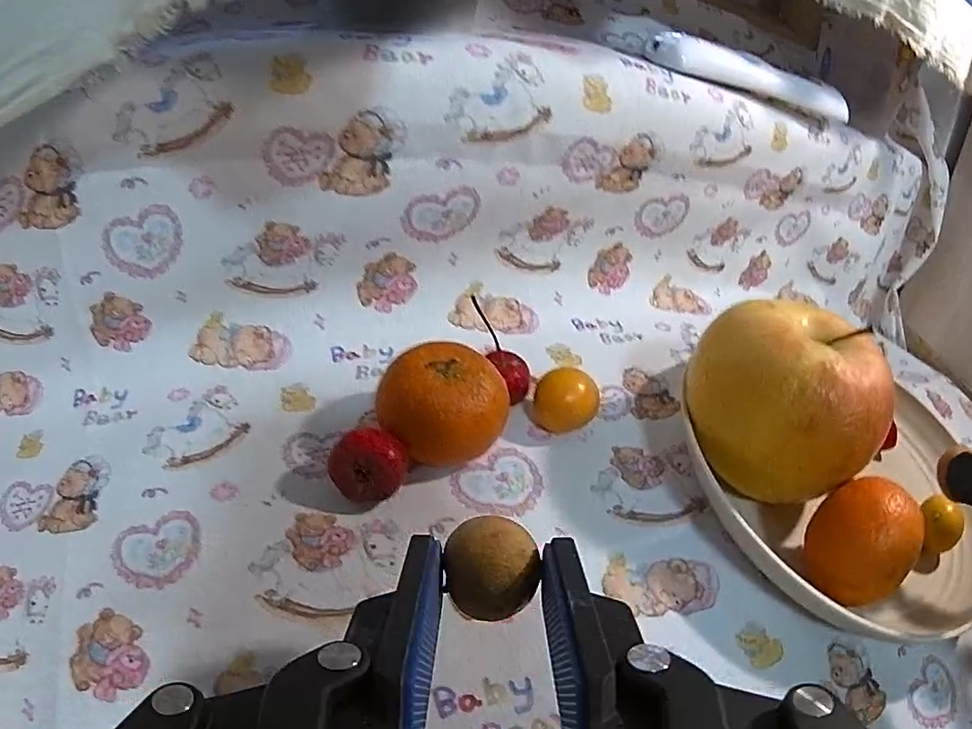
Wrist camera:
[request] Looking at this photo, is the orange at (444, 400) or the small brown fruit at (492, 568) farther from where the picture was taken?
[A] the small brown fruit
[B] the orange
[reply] [B]
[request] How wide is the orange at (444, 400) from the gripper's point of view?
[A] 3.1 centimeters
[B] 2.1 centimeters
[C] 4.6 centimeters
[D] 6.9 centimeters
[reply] [C]
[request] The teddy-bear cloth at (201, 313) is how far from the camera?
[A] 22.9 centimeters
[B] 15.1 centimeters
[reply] [A]
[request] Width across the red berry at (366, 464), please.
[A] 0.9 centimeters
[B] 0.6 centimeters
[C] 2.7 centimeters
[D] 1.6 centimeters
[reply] [C]
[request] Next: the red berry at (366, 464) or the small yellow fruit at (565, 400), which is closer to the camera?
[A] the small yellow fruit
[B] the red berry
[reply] [B]
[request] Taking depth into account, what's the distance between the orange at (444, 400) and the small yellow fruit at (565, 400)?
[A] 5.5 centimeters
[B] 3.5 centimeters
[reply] [A]
